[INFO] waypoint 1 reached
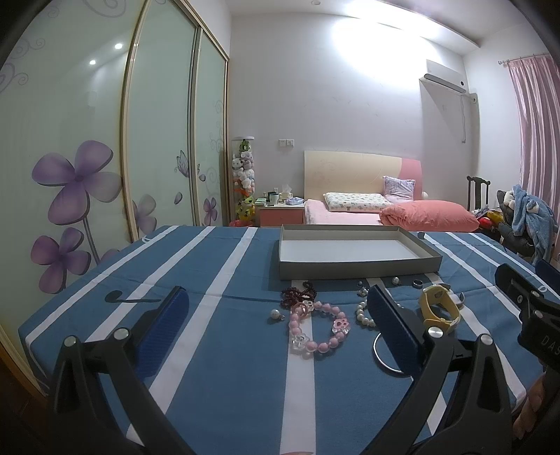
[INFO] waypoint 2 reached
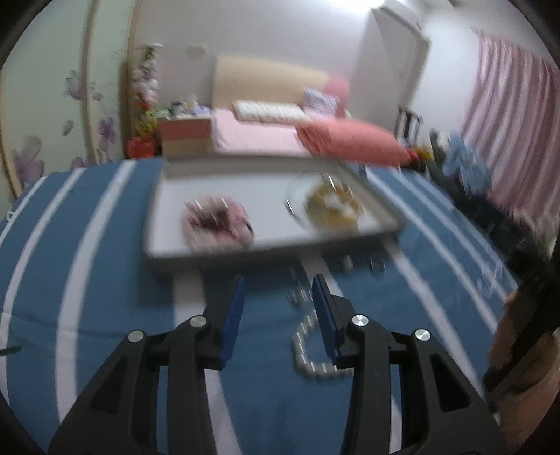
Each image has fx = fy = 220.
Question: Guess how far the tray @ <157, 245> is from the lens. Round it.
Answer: 20 cm

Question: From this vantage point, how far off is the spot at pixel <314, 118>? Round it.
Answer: 181 cm

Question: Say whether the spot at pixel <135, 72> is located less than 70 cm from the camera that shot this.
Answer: No

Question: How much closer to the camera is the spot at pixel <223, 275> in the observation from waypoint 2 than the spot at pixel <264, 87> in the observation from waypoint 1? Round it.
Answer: 190 cm

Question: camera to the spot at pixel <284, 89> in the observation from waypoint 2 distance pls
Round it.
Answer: 185 cm

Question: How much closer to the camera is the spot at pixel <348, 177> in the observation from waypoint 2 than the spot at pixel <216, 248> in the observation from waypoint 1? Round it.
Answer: 9 cm

